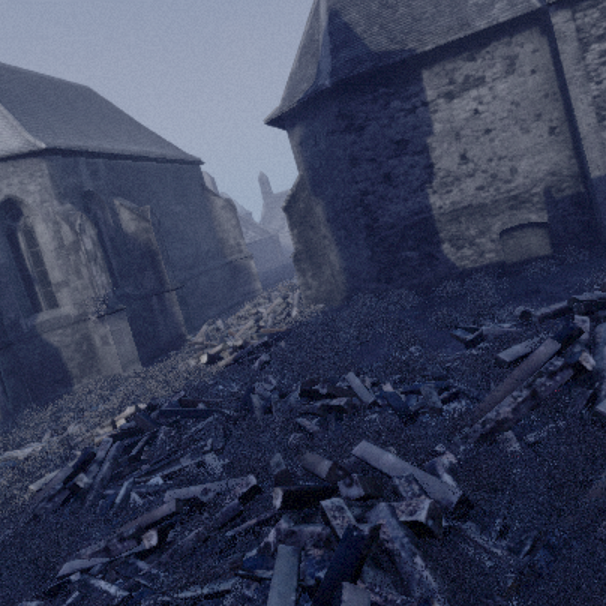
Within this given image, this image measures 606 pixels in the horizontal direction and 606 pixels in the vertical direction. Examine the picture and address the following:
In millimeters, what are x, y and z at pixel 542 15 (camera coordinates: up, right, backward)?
(7834, 6492, -12353)

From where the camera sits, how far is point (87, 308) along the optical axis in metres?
14.9

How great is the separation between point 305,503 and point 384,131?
11.8 m

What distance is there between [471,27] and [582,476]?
40.2ft

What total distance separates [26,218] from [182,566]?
13.0 m

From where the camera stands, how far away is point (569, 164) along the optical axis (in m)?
13.2

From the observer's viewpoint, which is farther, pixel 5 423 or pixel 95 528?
pixel 5 423

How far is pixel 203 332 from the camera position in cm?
1730

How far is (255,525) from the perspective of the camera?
5398 millimetres

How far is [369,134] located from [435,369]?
869 cm

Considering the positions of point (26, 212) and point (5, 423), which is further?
point (26, 212)

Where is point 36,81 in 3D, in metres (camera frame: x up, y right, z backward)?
(8.84, -10.59, -18.03)

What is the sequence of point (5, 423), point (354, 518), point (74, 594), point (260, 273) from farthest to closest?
point (260, 273)
point (5, 423)
point (74, 594)
point (354, 518)

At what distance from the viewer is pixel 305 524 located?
16.9 ft

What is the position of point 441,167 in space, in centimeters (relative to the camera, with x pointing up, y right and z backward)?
(413, 414, -1407)

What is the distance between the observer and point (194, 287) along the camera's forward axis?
2064 centimetres

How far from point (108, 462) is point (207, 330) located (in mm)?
8953

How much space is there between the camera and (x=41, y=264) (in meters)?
14.8

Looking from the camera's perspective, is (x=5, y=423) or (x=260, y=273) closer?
(x=5, y=423)

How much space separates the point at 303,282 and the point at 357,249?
110 inches

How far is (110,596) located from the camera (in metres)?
5.17

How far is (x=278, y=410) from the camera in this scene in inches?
326

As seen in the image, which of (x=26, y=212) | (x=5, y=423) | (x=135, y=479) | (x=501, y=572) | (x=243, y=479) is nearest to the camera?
(x=501, y=572)
